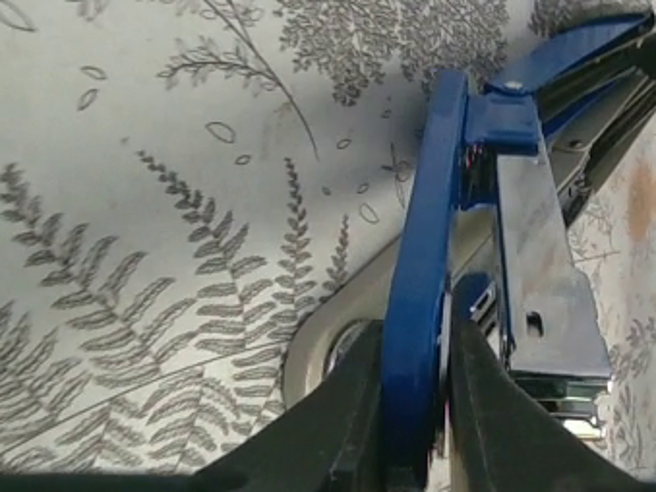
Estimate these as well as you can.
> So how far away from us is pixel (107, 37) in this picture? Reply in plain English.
About 156 mm.
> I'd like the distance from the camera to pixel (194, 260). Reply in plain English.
I'd say 178 mm.
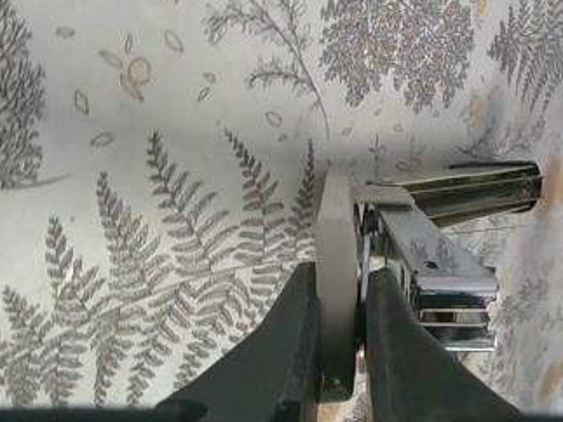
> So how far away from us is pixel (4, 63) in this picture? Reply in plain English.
About 165 mm.
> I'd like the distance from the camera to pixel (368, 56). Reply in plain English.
I'd say 268 mm.
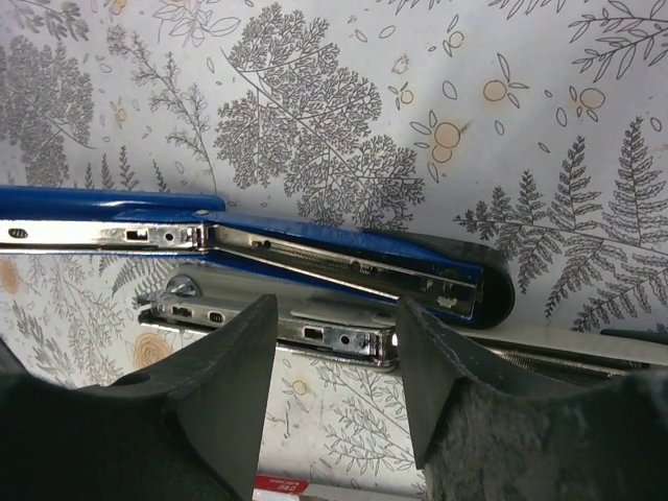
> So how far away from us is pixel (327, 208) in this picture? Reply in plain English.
About 198 mm.
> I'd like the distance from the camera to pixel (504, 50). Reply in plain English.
I'd say 156 mm.
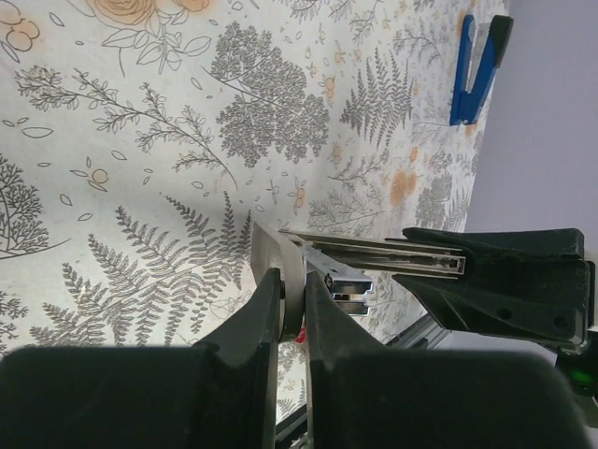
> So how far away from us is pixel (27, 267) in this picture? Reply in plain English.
About 164 mm.
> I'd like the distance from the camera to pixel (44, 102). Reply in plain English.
I'd say 156 mm.
